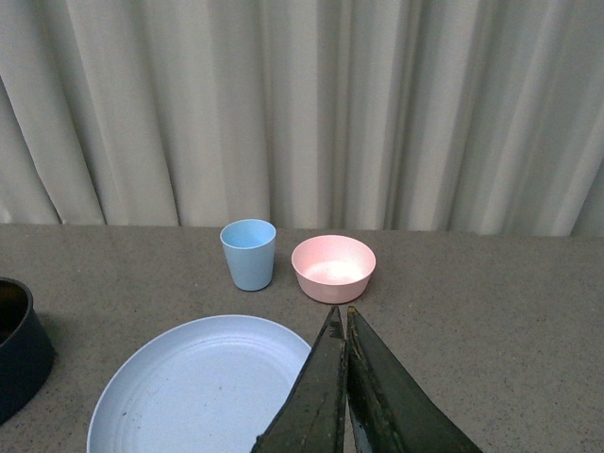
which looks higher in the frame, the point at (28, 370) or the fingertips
The fingertips
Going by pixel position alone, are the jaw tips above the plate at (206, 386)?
Yes
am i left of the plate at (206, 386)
No
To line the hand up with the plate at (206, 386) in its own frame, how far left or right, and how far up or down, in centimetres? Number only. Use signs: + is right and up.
[-11.0, -27.1]
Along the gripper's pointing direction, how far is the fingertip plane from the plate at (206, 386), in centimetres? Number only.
18.4
